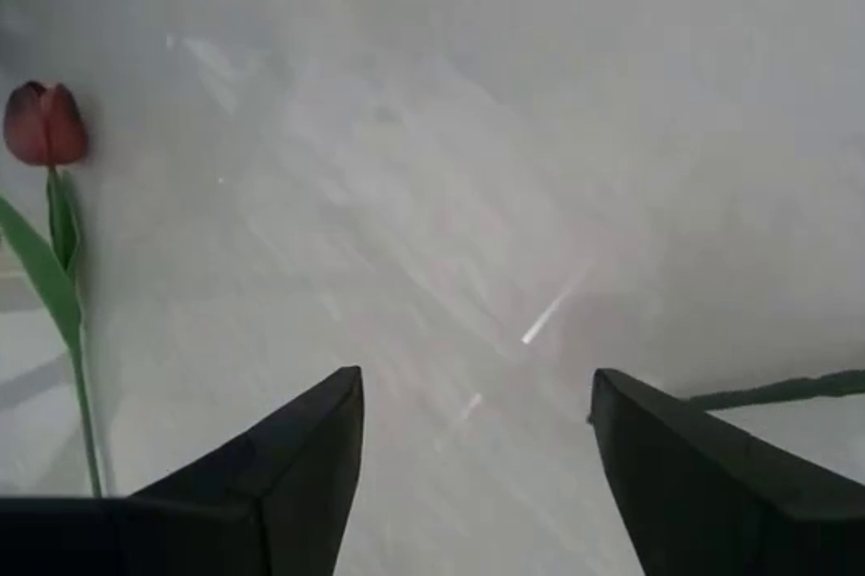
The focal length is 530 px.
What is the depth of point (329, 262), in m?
0.236
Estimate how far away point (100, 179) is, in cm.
31.1
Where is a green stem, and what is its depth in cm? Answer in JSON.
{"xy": [74, 352], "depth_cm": 32.5}
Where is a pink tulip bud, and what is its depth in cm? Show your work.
Position in the image: (44, 131)
Edge pixels: (45, 89), (45, 164)
Size in pixels = 164 - 89 = 75 px
Physical size: about 4.0 cm
Distance = focal length * physical size / size in pixels = 530 * 4.0 / 75 = 28.3 cm
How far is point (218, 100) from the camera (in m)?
0.263
